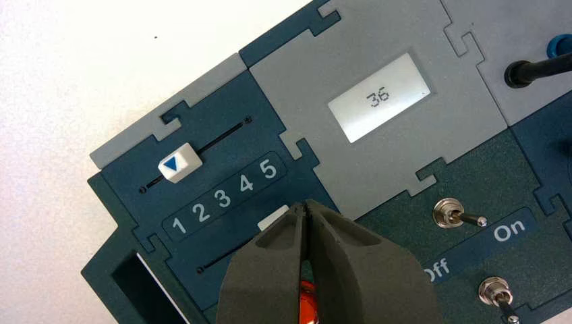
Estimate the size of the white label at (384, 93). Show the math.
Physical size ≈ 4.9 cm
Edge pixels: (339, 123), (419, 72)
Size in pixels = sqrt((419 - 339)^2 + (123 - 72)^2) = 95 px
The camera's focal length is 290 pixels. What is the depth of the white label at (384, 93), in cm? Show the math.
Distance from the camera = focal length * physical size / size in pixels = 290 * 4.9 / 95 = 15.0 cm
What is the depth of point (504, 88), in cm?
15.0
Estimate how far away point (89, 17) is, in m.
0.23
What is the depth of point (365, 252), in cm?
8.4
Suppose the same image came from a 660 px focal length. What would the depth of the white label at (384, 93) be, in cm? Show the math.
Distance from the camera = focal length * physical size / size in pixels = 660 * 4.9 / 95 = 34.0 cm
